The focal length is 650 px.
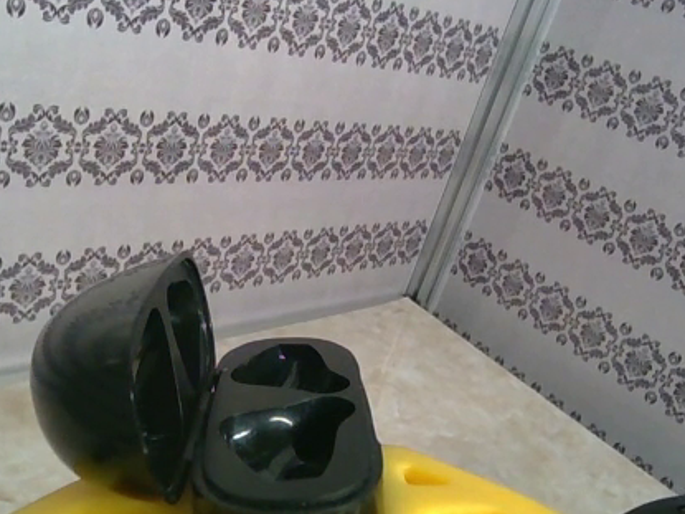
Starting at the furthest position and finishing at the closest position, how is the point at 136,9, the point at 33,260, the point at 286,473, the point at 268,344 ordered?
the point at 33,260 > the point at 136,9 > the point at 268,344 > the point at 286,473

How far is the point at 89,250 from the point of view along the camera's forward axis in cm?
57.9

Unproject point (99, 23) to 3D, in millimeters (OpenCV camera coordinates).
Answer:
(-189, -181, 486)

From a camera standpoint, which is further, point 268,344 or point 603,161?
point 603,161

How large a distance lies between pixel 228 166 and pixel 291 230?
0.443 feet

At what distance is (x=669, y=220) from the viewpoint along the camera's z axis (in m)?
0.75

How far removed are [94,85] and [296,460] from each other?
1.632ft

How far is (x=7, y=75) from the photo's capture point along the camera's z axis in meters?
0.46

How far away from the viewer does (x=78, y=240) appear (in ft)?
1.86

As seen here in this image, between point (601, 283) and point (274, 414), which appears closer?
point (274, 414)

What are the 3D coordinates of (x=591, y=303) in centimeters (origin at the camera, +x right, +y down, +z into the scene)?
(30.2, 5.6, 81.8)

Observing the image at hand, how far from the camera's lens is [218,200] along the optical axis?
655 millimetres

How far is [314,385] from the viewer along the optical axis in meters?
0.10

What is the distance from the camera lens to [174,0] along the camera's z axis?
0.52 meters

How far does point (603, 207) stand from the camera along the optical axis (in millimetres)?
797

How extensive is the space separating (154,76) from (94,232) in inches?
5.90

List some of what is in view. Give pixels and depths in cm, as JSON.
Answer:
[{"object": "open case", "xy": [283, 422], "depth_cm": 8.1}]

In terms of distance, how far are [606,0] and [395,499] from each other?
0.82 m
